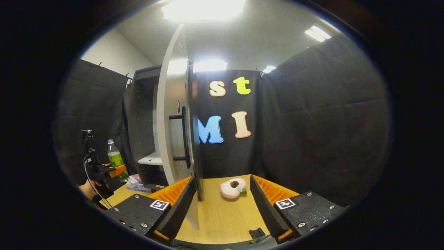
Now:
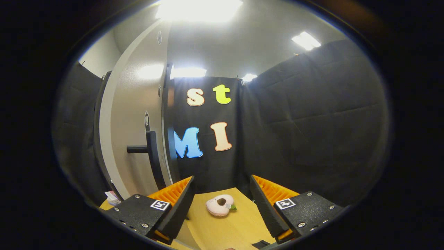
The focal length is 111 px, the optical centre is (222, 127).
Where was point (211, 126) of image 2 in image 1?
[232, 115]
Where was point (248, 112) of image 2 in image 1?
[267, 102]
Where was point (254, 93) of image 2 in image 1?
[272, 84]
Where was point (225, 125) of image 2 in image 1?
[246, 114]
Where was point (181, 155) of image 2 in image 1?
[204, 141]
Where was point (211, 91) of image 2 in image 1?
[231, 83]
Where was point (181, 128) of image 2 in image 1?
[205, 117]
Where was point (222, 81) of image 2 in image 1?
[242, 73]
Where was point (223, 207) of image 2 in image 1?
[235, 190]
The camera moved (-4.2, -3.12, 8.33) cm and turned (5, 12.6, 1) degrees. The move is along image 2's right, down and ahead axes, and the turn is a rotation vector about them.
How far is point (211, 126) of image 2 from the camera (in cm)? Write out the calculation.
Same point in image 1: (232, 115)
Lens distortion: small
With the camera's turn undone = (232, 115) rotated by (-5, -12.6, -1) degrees = (207, 125)
Disparity in x = 207 - 211 = -4 px, too small to triangulate
Depth ≈ 99.1 cm
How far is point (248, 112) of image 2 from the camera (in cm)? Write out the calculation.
Same point in image 1: (267, 102)
Lens distortion: too large to triangulate
Depth ≈ 106.6 cm
